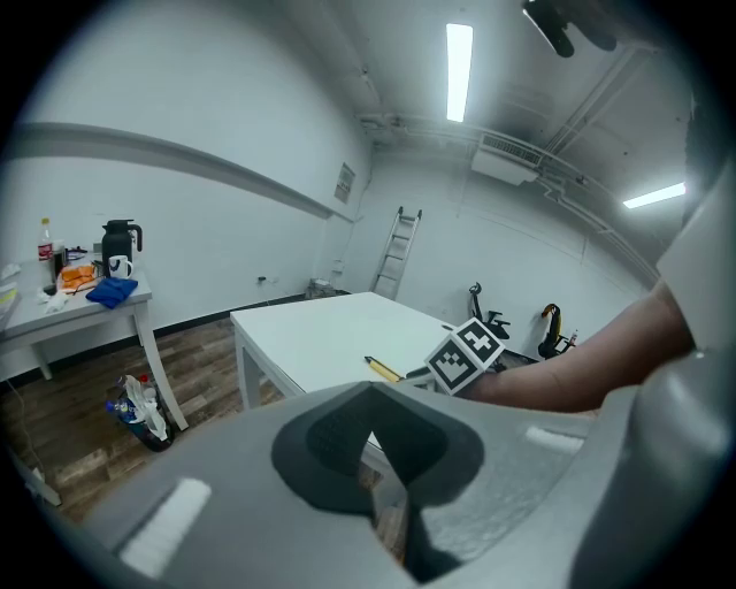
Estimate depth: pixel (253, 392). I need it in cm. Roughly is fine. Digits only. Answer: 48
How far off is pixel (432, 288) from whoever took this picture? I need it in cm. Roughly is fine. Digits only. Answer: 272
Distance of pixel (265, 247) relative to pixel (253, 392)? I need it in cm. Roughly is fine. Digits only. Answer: 167
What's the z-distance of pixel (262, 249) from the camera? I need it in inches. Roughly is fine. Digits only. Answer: 66
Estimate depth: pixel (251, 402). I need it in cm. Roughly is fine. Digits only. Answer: 48
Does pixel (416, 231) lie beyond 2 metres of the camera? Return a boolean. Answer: True
